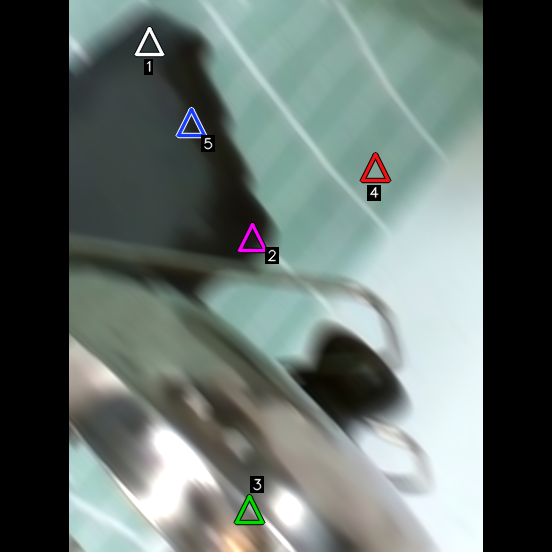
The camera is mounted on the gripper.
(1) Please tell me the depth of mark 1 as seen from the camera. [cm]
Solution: Approximately 44.9 cm.
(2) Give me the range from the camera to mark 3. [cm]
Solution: Roughly 31.2 cm.
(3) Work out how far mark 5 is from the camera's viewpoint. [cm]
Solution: It's roughly 50.4 cm from the lens.
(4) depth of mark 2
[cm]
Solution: That's 56.0 cm.
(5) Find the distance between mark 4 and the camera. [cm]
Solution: About 62.7 cm from the camera.
